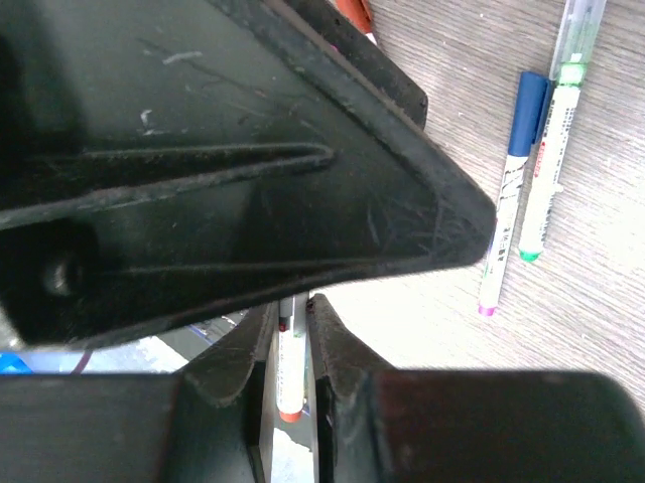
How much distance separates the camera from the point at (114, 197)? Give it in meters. Estimated at 0.060 m.
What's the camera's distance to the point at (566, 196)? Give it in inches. That's 9.5 in.
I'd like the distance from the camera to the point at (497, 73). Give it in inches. That's 9.2 in.
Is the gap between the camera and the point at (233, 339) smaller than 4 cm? No
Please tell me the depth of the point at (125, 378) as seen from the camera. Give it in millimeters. The camera is 33 mm from the point at (125, 378).
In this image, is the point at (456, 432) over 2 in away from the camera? No
